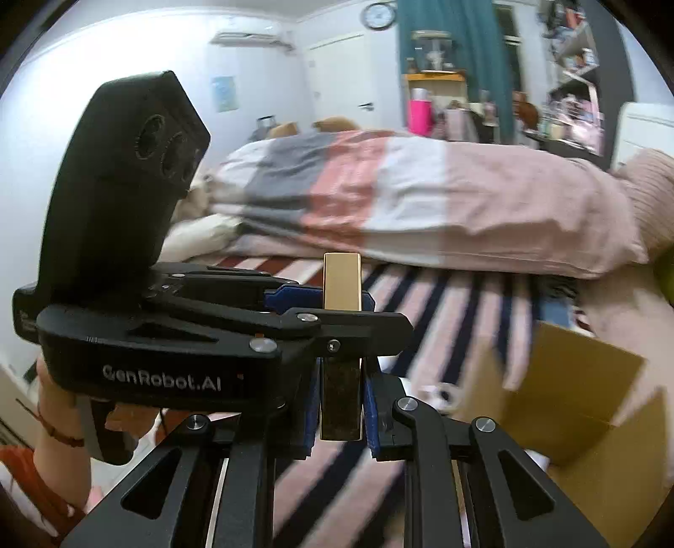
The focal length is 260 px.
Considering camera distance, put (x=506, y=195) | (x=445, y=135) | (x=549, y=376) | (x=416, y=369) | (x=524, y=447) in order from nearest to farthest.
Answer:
(x=549, y=376) < (x=524, y=447) < (x=416, y=369) < (x=506, y=195) < (x=445, y=135)

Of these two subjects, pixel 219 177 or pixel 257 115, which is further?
pixel 257 115

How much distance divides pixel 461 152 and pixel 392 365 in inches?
20.14

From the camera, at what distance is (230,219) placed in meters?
0.66

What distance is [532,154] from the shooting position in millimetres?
386

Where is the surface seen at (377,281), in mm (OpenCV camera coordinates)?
(84, -13, 520)

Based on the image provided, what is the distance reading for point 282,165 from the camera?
2.129ft

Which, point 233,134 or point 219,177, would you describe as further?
point 233,134

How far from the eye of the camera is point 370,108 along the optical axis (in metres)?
2.53

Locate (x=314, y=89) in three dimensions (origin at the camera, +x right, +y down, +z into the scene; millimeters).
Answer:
(-291, -2625, 2691)

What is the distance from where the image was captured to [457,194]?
0.45 metres

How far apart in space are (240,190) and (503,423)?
2.478ft

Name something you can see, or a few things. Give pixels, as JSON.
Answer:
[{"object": "gold rectangular box", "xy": [342, 303]}]

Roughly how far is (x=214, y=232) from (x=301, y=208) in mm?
248

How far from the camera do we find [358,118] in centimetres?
268.3

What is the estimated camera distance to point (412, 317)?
0.42 m

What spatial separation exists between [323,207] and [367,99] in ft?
9.26

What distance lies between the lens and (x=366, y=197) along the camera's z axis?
0.54m
